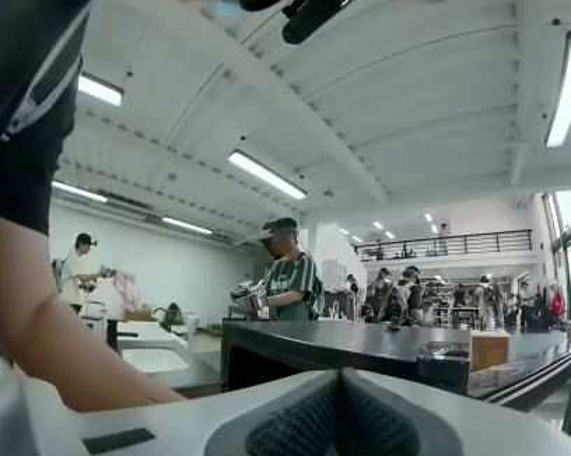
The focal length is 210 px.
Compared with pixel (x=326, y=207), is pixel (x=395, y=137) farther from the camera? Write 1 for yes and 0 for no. 0
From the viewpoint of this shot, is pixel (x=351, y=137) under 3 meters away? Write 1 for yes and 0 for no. 1
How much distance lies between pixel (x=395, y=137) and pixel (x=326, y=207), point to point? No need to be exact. Just about 2.0 meters.
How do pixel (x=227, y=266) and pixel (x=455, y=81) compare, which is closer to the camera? Pixel (x=455, y=81) is closest.
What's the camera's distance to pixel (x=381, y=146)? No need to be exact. Pixel (x=381, y=146) sits about 2.4 meters away.
